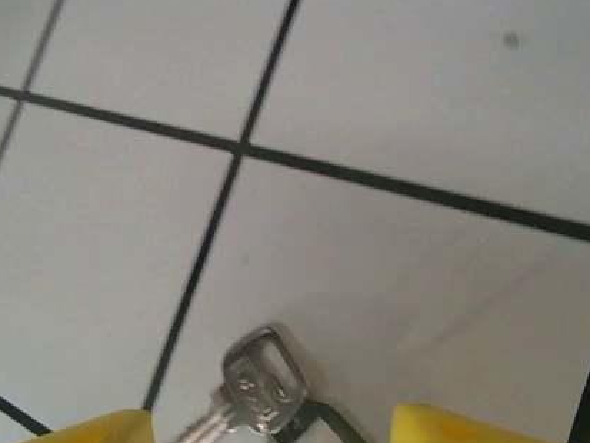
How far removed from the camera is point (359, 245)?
0.142m

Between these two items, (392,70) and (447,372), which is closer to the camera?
(447,372)

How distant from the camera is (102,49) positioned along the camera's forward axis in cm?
19.4

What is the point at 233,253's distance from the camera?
0.155m

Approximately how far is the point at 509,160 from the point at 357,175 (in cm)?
3.6

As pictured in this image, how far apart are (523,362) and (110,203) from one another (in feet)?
0.411

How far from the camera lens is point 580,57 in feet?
0.435

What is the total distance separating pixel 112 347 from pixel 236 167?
0.213 ft

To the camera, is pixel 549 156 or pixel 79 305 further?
pixel 79 305

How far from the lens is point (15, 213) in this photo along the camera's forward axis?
0.192 m

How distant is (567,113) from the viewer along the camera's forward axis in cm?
13.1

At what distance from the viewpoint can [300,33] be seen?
0.536 feet

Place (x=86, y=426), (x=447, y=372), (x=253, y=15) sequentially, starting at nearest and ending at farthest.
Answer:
(x=86, y=426) → (x=447, y=372) → (x=253, y=15)

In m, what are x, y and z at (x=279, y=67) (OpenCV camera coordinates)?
(-0.005, -0.044, 0.164)

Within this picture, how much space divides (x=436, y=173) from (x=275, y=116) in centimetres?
4.9

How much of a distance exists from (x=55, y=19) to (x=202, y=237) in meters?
0.113

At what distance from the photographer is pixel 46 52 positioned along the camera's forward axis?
0.672 ft

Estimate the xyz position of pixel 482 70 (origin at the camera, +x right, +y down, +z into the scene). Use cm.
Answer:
(4.5, -3.7, 14.1)

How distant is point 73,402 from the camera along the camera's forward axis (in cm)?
16.5

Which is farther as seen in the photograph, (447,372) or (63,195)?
(63,195)

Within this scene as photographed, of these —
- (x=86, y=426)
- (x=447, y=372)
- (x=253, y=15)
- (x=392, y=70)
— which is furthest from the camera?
(x=253, y=15)

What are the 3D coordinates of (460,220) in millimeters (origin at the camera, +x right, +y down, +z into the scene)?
(39, 0, 134)

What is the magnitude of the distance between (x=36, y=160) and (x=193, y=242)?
0.076 m
